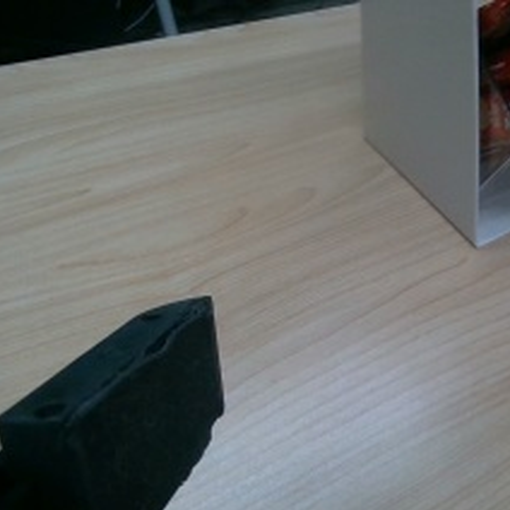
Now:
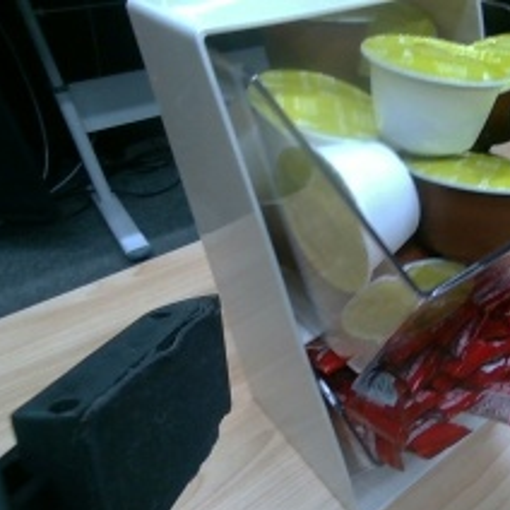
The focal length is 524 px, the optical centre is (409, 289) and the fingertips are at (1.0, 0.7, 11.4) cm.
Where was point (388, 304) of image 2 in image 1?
out of view
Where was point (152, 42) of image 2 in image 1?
out of view
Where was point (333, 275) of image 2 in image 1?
out of view
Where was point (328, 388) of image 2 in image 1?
[483, 61]
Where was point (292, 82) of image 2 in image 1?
out of view
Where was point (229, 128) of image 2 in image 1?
out of view
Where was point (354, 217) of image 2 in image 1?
out of view
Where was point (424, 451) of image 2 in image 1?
out of view
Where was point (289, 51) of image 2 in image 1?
out of view
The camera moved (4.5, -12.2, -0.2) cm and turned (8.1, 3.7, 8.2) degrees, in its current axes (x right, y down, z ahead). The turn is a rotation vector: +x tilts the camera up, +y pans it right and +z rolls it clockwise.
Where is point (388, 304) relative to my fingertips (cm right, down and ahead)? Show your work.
Match in image 1: out of view, so can't triangulate
Depth ≈ 16.7 cm
Right of the camera = (x - centre x) × depth / focal length = (388 - 409) × 16.7 / 524 = -0.7 cm
Down from the camera = (y - centre y) × depth / focal length = (304 - 289) × 16.7 / 524 = 0.5 cm
From the fingertips = (right, down, depth) - fingertips = (-0.7, 0.5, 16.7) - (1.0, 0.7, 11.4) = (-1.7, -0.2, 5.3) cm
Between the fingers? no
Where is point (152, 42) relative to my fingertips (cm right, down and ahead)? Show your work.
Match in image 1: out of view, so can't triangulate
Depth ≈ 19.8 cm
Right of the camera = (x - centre x) × depth / focal length = (152 - 409) × 19.8 / 524 = -9.7 cm
Down from the camera = (y - centre y) × depth / focal length = (42 - 289) × 19.8 / 524 = -9.3 cm
From the fingertips = (right, down, depth) - fingertips = (-9.7, -9.3, 19.8) - (1.0, 0.7, 11.4) = (-10.7, -10.0, 8.4) cm
Between the fingers? no
